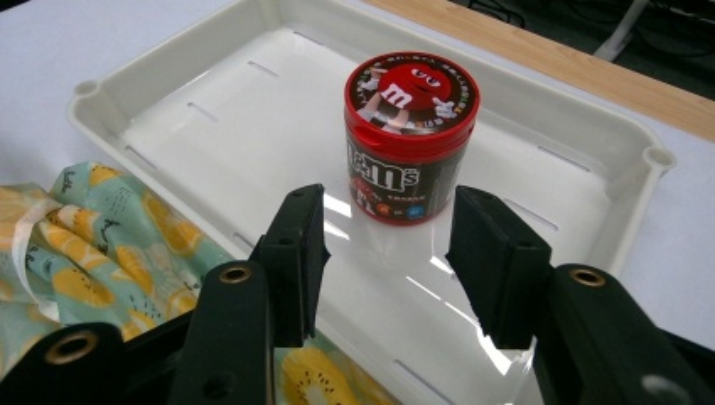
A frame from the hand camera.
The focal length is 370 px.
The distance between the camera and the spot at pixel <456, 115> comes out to 16 cm.
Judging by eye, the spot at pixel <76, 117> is 23 cm from the camera.
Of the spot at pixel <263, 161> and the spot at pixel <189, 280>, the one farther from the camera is the spot at pixel <263, 161>.
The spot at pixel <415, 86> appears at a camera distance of 17 cm.
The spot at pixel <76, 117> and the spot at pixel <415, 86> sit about 21 cm from each other.
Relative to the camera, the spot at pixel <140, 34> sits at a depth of 34 cm.
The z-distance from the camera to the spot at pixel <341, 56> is 31 cm.
